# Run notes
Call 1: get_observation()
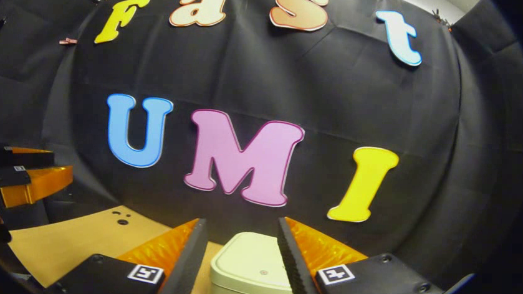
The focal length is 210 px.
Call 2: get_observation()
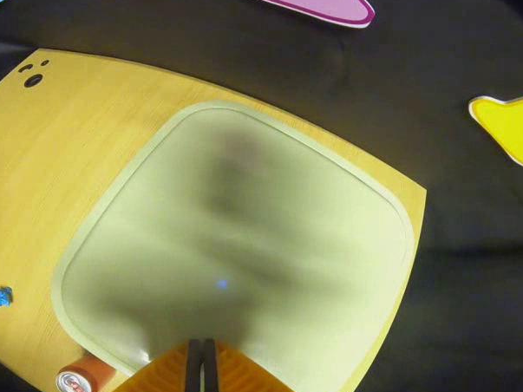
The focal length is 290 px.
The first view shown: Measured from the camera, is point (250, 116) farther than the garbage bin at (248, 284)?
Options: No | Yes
Yes
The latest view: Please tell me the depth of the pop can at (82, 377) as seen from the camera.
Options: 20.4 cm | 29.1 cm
20.4 cm
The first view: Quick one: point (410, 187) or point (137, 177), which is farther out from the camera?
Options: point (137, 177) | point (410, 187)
point (137, 177)
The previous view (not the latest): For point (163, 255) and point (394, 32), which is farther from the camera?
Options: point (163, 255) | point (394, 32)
point (394, 32)
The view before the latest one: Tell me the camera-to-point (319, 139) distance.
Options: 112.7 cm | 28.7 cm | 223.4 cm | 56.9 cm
56.9 cm
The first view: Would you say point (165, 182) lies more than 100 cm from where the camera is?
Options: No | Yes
No
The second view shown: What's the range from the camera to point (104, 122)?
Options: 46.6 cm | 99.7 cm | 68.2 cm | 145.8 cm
46.6 cm
